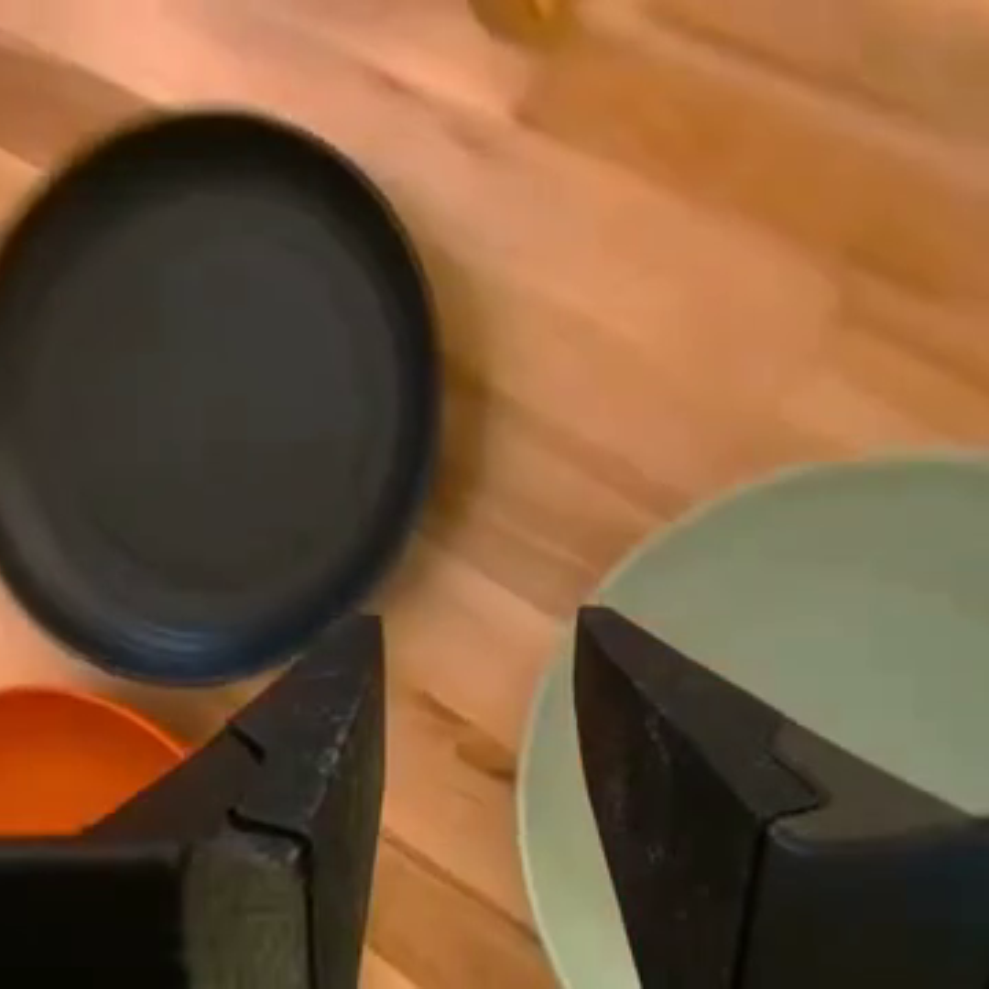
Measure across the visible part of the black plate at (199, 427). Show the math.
Actual span: about 19.5 cm
Edge pixels: (200, 114), (200, 682)
Span in the image = 682 - 114 = 568 px
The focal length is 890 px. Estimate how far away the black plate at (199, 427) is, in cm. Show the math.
Depth = focal length * actual span / span in the image = 890 * 19.5 / 568 = 30.6 cm
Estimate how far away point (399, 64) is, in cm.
30.5
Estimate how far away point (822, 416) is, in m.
0.257
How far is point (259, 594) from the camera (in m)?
0.310
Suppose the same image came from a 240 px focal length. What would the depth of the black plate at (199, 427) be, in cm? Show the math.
Depth = focal length * actual span / span in the image = 240 * 19.5 / 568 = 8.2 cm
